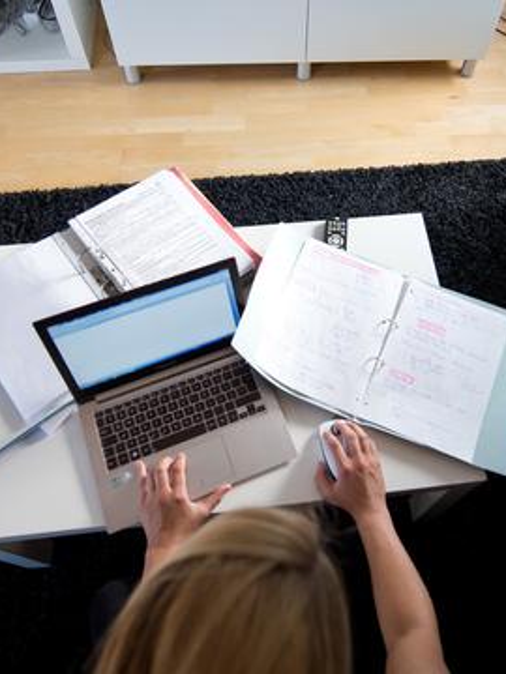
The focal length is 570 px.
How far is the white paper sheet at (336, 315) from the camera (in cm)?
93.6
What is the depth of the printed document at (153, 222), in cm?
100.4
